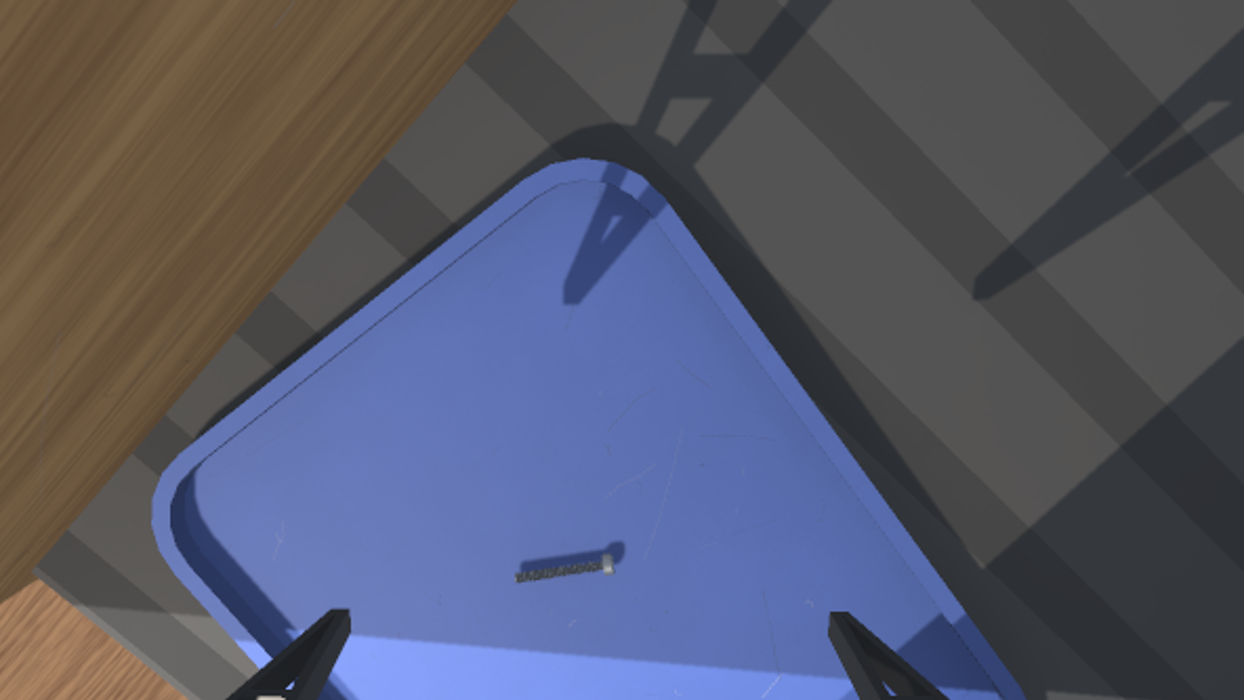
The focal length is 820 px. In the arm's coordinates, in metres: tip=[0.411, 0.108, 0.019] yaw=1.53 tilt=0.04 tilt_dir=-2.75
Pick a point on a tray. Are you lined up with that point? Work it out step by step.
Tray: at (562, 455)
Spot straight below the gripper: (592, 497)
Offset right in the picture ≈ -0.007 m
Offset up in the picture ≈ 0.012 m
Picture right, in the arm's axes = (cos(yaw), sin(yaw)) = (cos(1.53), sin(1.53)) = (0.041, 0.999)
Picture up, in the arm's axes = (-sin(yaw), cos(yaw)) = (-0.999, 0.041)
Move = offset right × picture right + offset up × picture up = -0.007 × (0.041, 0.999) + 0.012 × (-0.999, 0.041) = (-0.012, -0.007) m
Target = tip + move = (0.411, 0.108) + (-0.012, -0.007) = (0.399, 0.101) m
Distance to move = √((-0.012)² + (-0.007)²) = 0.014 m
Lined up (within 0.02 m)? 0.014 < 0.02, so yes
